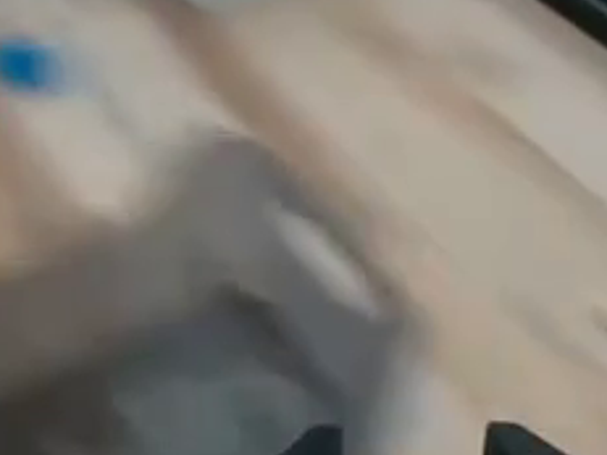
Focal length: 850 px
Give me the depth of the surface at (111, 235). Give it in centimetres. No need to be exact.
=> ~42 centimetres.
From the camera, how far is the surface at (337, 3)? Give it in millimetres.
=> ~572 millimetres.
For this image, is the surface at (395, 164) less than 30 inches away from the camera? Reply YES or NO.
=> YES.
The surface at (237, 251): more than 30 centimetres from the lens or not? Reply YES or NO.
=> YES.
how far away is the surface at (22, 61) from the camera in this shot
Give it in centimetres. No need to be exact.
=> ~53 centimetres.
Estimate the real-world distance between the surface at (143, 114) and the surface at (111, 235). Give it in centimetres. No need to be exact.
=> ~10 centimetres.
